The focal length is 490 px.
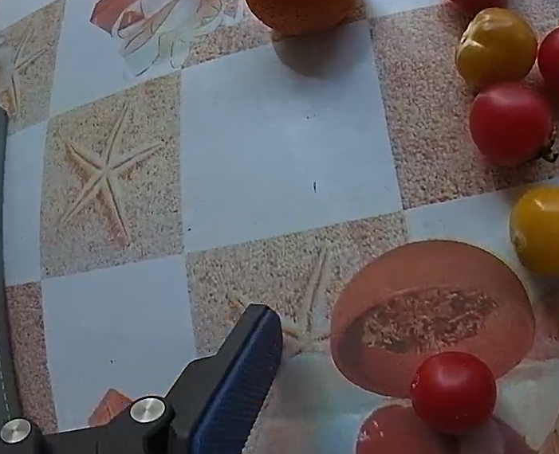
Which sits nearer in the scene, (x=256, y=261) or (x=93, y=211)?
(x=256, y=261)

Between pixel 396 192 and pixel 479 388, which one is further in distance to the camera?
pixel 396 192

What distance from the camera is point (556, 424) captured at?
0.344 ft

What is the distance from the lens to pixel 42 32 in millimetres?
200

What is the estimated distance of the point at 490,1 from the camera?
0.413 ft

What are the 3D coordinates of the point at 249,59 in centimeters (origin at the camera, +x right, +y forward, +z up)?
(-1.1, 15.6, 5.4)

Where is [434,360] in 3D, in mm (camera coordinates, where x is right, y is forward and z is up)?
(35, 109, -32)

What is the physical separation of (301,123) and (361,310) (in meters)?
0.057

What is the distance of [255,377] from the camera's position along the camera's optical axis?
0.346ft

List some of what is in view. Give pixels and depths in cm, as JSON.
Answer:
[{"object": "red tomato", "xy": [453, 392], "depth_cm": 10.4}, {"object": "counter", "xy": [289, 148], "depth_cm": 14.4}]

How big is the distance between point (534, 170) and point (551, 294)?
0.034 metres

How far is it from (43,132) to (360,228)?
0.137m

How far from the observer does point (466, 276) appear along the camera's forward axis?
120 millimetres

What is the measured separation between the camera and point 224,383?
91 mm

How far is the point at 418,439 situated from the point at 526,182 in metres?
0.075

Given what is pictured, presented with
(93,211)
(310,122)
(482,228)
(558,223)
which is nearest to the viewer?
(558,223)

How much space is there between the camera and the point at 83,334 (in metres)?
0.158

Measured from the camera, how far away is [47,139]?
0.183 meters
